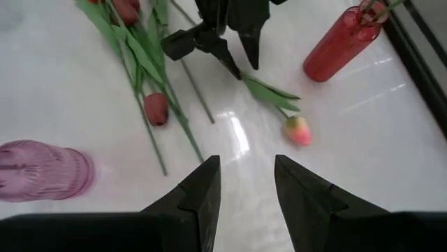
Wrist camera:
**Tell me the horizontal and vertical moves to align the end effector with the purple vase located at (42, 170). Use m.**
0.187 to the left / 0.058 down

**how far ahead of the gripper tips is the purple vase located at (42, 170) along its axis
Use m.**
0.088

